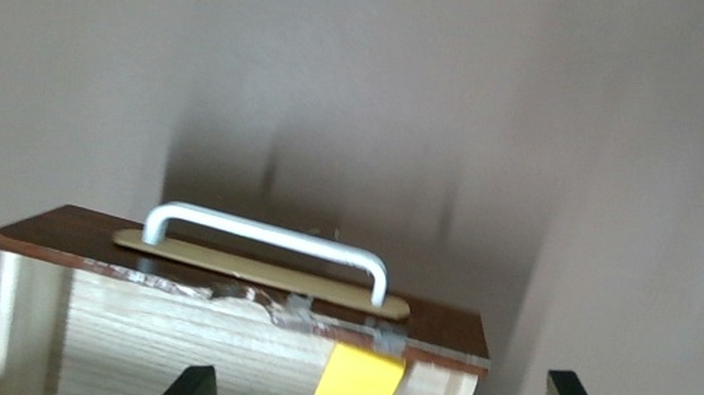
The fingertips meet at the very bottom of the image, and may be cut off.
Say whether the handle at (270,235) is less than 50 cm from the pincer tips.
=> yes
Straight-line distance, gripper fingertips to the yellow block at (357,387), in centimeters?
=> 23.3 cm away.
